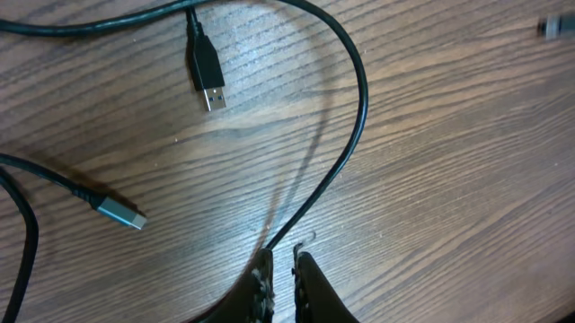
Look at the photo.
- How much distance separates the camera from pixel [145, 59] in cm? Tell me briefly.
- 16.1 cm.
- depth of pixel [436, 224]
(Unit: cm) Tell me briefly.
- Estimated at 25.8 cm.
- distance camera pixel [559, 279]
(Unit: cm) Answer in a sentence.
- Its depth is about 33.6 cm.
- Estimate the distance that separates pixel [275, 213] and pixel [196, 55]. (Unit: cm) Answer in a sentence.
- My estimate is 11.6 cm.
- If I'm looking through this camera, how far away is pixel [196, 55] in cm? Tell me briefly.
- Maybe 15.9 cm.
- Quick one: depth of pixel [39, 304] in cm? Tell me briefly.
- Estimated at 18.1 cm.
